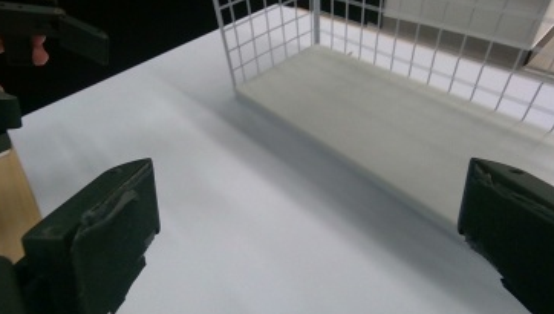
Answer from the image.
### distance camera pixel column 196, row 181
About 34.0 centimetres.

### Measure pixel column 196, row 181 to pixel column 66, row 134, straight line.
Around 21.1 centimetres.

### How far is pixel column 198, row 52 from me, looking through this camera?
About 54.1 centimetres.

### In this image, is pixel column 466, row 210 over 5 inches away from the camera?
no

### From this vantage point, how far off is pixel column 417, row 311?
Roughly 22.8 centimetres from the viewpoint.

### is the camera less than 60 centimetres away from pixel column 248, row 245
yes

